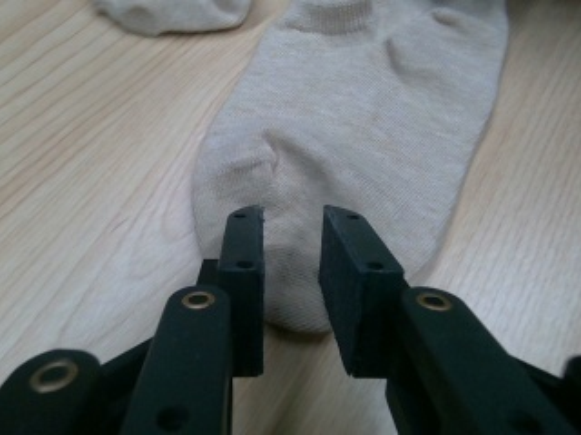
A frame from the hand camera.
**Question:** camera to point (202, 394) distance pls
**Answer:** The estimated depth of point (202, 394) from the camera is 4.8 cm.

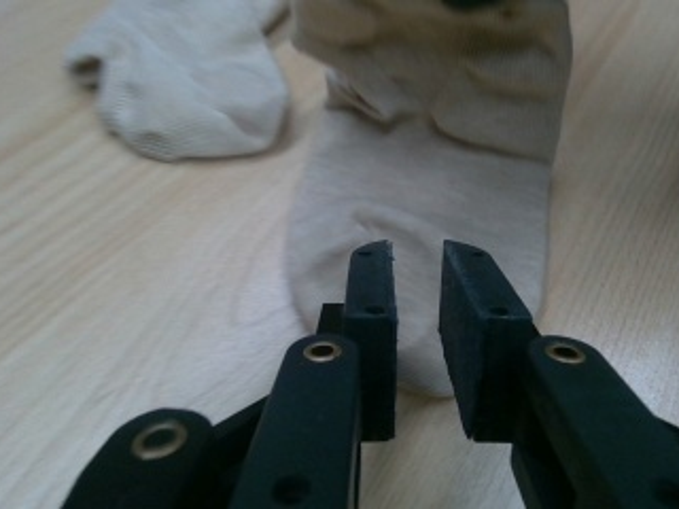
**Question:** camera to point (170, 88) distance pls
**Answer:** The estimated depth of point (170, 88) from the camera is 16.8 cm.

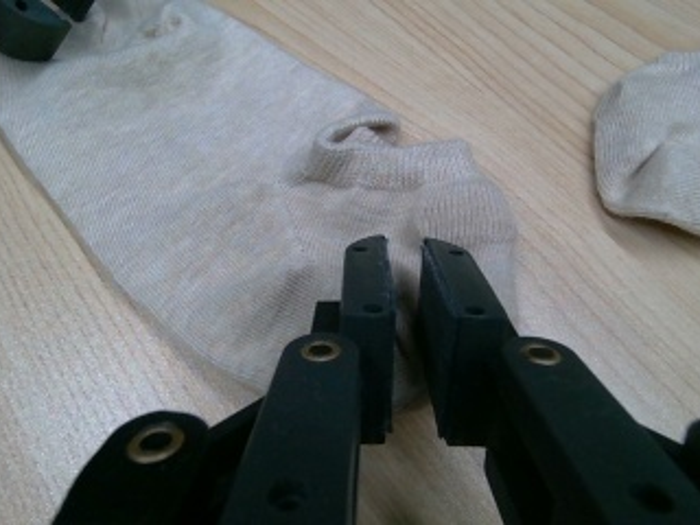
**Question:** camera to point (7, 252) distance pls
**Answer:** The estimated depth of point (7, 252) from the camera is 12.1 cm.

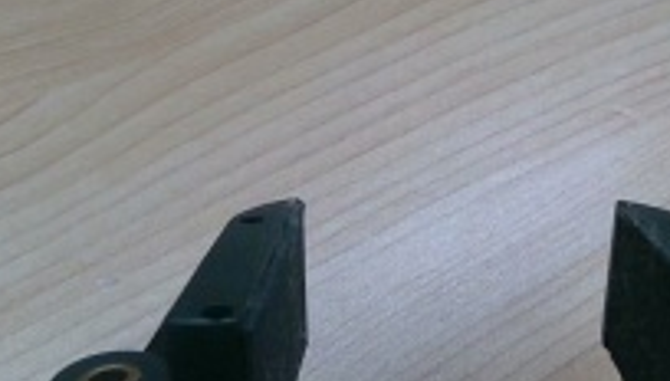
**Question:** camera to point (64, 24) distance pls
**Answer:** The estimated depth of point (64, 24) from the camera is 19.5 cm.

